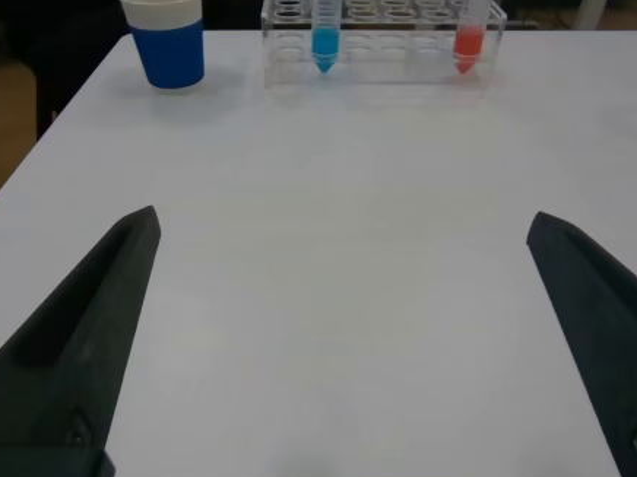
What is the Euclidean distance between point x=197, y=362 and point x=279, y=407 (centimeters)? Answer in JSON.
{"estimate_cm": 5.2}

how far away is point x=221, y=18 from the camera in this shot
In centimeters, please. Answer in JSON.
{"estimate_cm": 99.5}

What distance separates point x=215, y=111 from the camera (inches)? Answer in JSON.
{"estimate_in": 18.0}

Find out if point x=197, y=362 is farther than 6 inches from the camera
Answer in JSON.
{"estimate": true}

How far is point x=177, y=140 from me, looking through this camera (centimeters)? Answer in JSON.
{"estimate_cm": 41.8}

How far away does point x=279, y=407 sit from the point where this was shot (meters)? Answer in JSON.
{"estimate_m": 0.237}

